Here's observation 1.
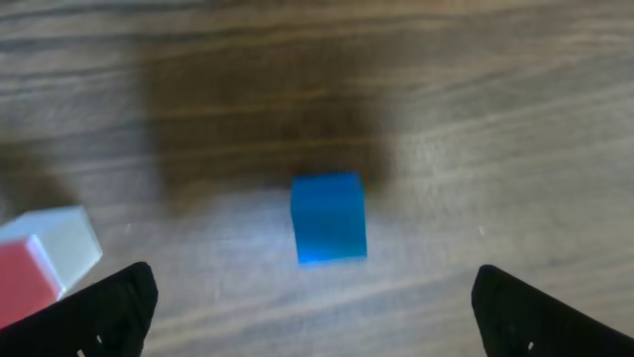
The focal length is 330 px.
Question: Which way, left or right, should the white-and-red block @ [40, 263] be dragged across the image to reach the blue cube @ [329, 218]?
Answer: Right.

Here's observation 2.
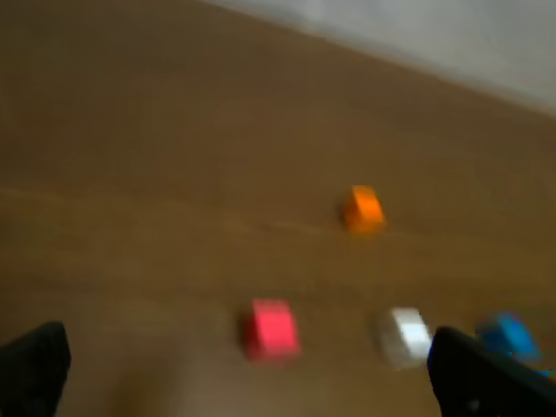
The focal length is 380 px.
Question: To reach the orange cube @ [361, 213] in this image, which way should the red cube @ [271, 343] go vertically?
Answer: Up.

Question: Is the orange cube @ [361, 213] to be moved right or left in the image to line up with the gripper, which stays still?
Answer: Left.

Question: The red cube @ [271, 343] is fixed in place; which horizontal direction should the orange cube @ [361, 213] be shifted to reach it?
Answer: Left.

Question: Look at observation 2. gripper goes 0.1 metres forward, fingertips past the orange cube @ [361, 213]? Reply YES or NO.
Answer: NO.

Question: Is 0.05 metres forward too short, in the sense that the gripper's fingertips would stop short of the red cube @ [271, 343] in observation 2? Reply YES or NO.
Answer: YES.

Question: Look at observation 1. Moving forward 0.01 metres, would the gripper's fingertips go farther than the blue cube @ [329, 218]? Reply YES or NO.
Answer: NO.

